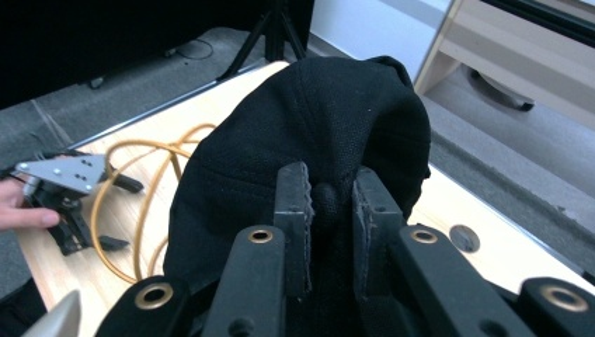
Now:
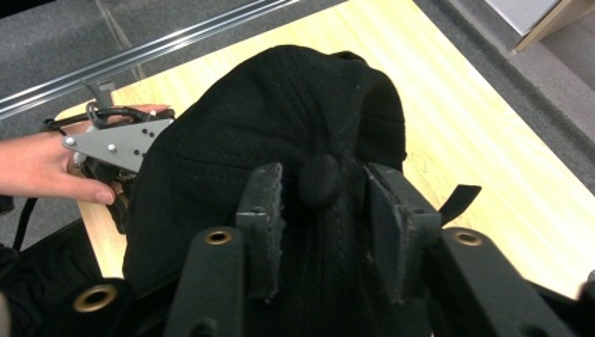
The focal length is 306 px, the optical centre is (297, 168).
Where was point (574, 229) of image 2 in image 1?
[433, 201]
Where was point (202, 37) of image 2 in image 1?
hidden
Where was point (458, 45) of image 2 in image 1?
hidden
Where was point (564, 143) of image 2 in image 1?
[463, 167]
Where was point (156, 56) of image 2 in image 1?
hidden
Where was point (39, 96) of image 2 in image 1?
out of view
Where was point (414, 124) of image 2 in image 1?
hidden
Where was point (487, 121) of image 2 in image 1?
hidden
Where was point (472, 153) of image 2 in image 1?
hidden
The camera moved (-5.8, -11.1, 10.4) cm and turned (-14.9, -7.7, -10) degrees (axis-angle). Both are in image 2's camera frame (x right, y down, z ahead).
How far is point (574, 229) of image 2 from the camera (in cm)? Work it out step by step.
Match in image 1: (433, 201)
Lens distortion: small
Corrected for the turn = (433, 201) rotated by (14.9, 7.7, 10) degrees = (483, 149)
Shift in x = 483 - 574 = -91 px
Pixels from centre = 483 - 297 = 186 px
Depth = (focal length * move right - pixels from centre * move ahead) / shift = (306 * (-5.8) - 186 * 10.4) / (-91) = (-1774.8 - 1934.4) / (-91) = -3709.2 / (-91) = 40.8 cm
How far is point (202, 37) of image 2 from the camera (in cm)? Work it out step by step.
Match in image 1: hidden, so can't triangulate
Estimated depth: about 124.8 cm
